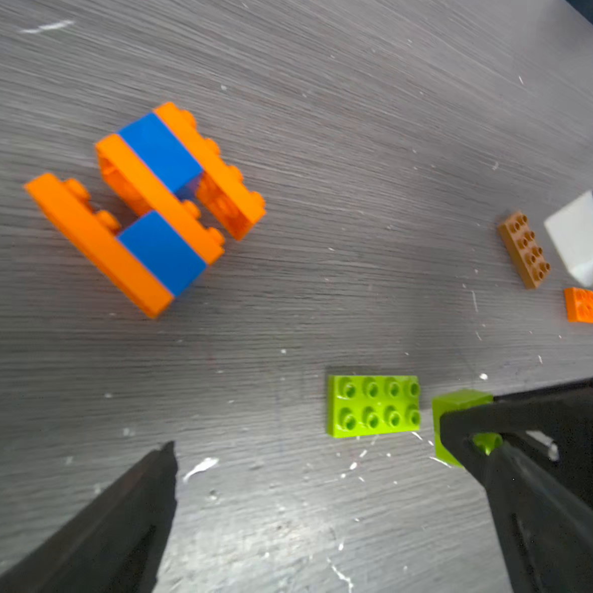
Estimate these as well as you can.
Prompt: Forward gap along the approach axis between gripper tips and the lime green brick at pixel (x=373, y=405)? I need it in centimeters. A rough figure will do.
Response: 9 centimeters

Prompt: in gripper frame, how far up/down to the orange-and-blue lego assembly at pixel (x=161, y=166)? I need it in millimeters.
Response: Up: 63 millimeters

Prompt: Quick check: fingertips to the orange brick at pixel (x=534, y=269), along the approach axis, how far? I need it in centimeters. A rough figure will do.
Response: 22 centimeters

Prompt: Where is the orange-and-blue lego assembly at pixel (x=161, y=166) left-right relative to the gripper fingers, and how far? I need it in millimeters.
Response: Left: 72 millimeters

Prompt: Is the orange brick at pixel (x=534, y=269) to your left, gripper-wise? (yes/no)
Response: No

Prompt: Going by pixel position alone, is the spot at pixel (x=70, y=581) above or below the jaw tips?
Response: Below

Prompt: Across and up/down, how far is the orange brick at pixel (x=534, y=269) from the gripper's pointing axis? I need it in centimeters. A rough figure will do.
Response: Right: 20 centimeters, then down: 4 centimeters

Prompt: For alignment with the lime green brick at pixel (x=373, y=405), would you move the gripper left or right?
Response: Right

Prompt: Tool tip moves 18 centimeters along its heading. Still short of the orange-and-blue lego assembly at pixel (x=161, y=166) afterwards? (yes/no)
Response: No

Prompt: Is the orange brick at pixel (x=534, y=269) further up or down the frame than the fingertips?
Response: Up

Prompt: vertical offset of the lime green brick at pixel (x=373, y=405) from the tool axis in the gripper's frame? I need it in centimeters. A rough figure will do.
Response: Down: 7 centimeters

